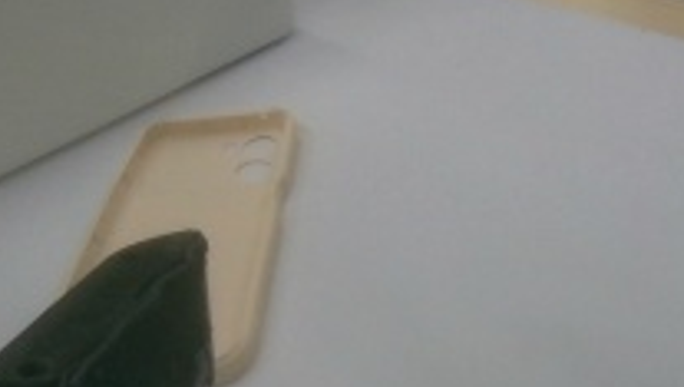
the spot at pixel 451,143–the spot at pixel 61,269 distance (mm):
185
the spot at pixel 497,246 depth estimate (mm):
289
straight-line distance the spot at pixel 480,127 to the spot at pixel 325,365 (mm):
158
